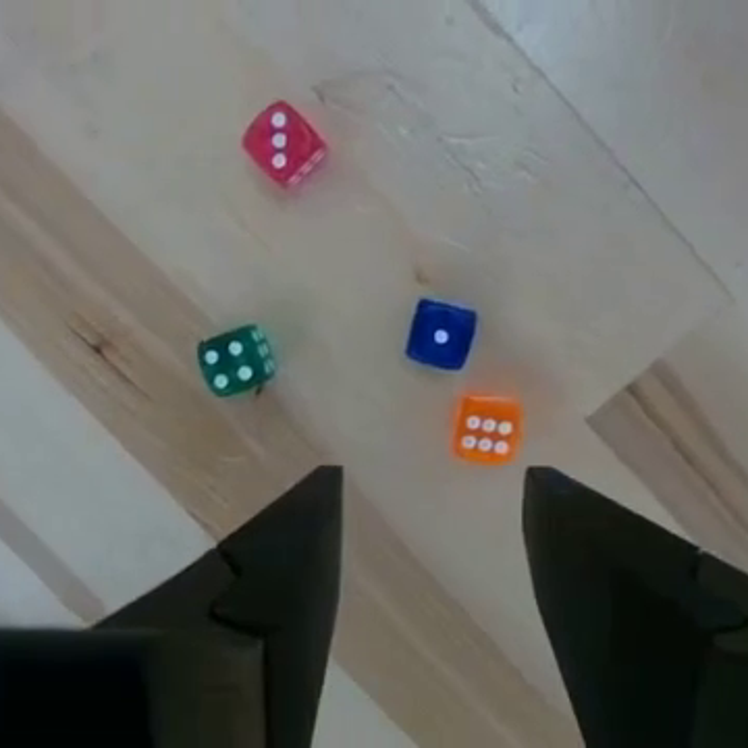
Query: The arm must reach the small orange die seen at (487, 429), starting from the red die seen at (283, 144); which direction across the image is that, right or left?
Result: Right.
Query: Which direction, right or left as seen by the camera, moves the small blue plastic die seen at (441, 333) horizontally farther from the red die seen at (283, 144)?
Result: Right.
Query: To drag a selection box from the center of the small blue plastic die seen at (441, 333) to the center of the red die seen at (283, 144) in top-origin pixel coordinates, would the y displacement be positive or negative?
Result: Negative.
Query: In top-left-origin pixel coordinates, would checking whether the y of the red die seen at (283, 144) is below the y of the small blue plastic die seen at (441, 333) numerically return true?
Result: Yes.
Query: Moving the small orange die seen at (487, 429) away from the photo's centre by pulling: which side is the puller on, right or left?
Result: Right.
